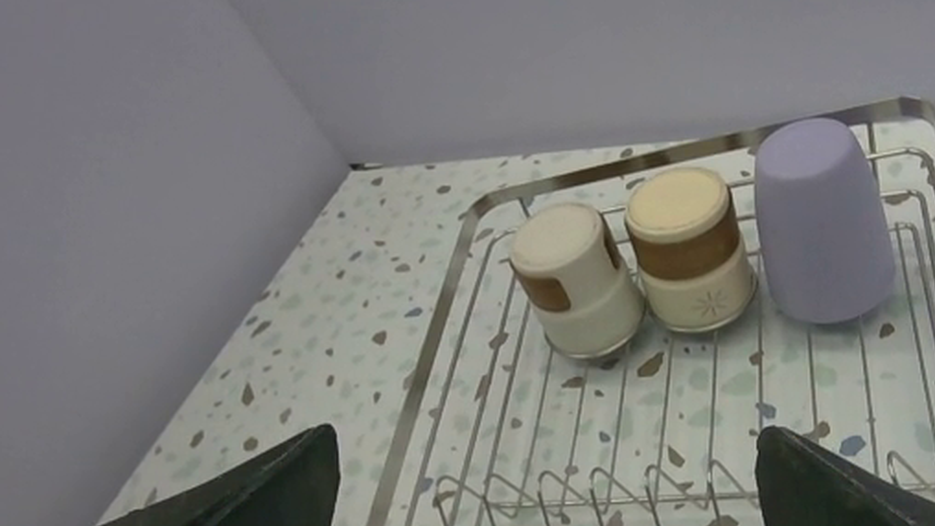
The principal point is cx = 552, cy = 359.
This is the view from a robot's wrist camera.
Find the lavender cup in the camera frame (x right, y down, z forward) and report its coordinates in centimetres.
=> (15.3, -6.3, 40.4)
